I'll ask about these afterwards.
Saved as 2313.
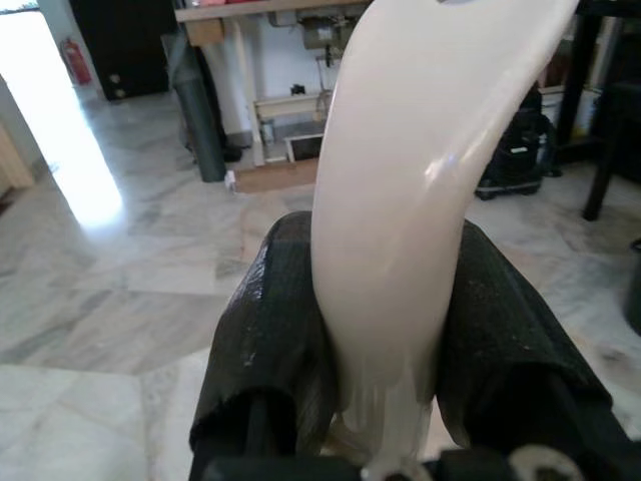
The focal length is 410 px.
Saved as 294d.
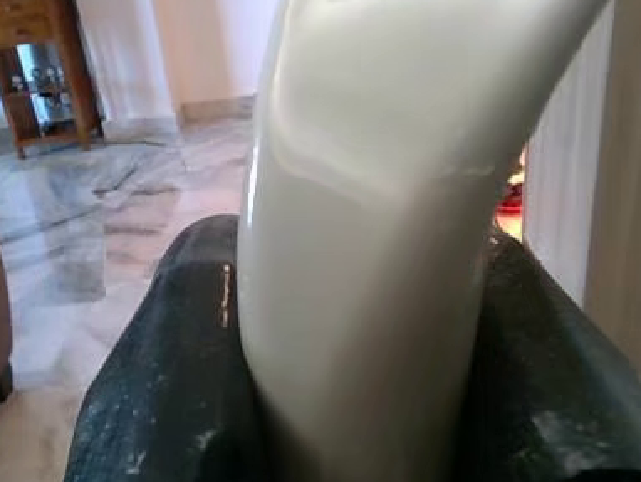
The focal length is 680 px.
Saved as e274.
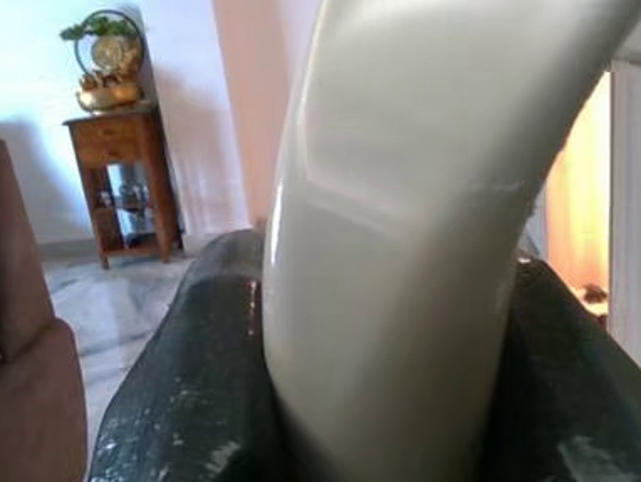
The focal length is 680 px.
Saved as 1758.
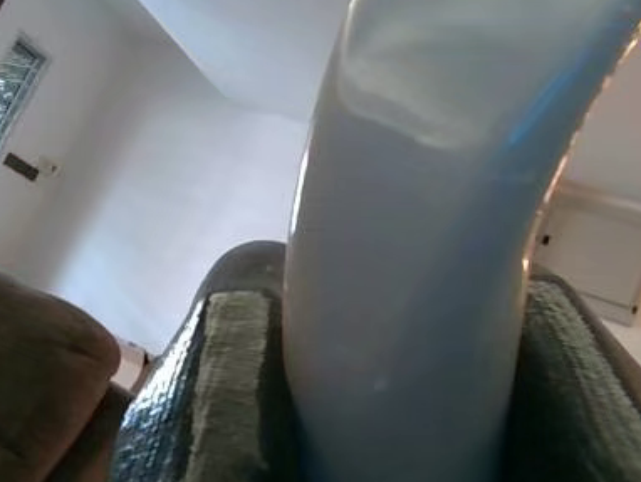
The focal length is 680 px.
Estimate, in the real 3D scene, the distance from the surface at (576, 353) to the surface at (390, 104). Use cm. 3 cm
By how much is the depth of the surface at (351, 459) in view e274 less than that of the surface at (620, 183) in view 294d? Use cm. 105 cm
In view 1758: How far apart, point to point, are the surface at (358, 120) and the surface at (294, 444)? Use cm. 3 cm
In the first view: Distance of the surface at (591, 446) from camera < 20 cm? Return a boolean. true
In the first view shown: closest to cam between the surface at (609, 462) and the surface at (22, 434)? the surface at (609, 462)
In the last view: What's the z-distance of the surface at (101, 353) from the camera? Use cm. 100 cm
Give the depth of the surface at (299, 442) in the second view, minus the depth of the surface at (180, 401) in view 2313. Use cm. -86 cm
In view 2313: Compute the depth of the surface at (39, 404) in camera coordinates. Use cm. 95 cm
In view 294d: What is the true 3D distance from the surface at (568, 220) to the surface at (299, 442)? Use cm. 130 cm
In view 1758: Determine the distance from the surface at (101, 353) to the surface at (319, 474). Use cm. 101 cm
